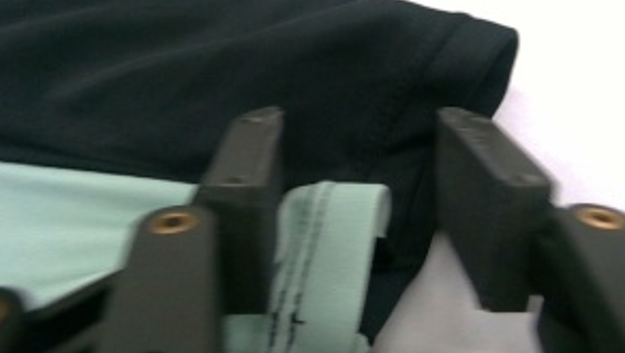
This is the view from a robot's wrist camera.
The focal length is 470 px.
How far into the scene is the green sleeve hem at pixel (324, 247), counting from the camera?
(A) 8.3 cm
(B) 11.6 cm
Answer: A
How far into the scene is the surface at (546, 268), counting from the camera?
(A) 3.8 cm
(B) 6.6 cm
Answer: B
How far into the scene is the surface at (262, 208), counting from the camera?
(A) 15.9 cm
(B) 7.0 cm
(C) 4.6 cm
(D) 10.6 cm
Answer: B
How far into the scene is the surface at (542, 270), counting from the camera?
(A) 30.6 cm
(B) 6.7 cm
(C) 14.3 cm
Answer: B
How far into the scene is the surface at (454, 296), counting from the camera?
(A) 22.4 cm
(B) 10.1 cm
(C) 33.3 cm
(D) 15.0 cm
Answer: B
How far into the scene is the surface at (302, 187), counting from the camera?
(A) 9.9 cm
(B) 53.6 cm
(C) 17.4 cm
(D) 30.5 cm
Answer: A
